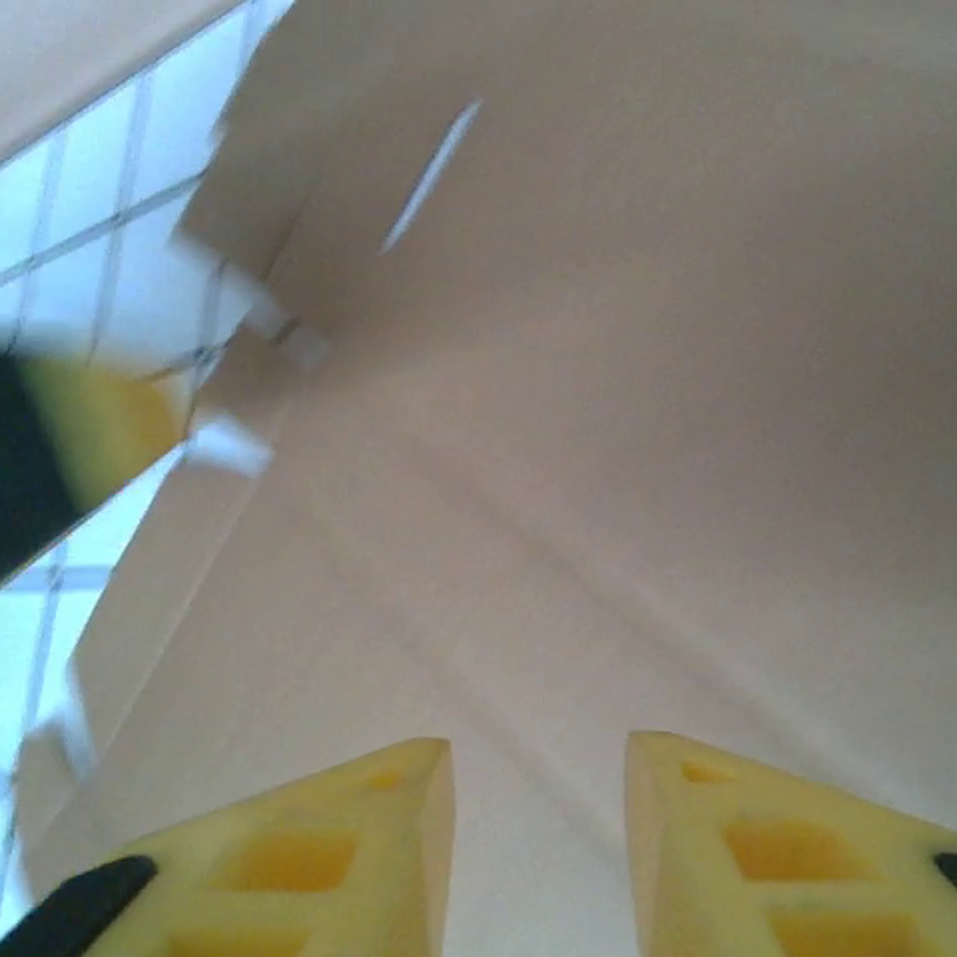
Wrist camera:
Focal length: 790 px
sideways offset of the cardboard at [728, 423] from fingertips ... 5.2 centimeters right
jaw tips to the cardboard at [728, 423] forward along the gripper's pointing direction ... 12.7 centimeters
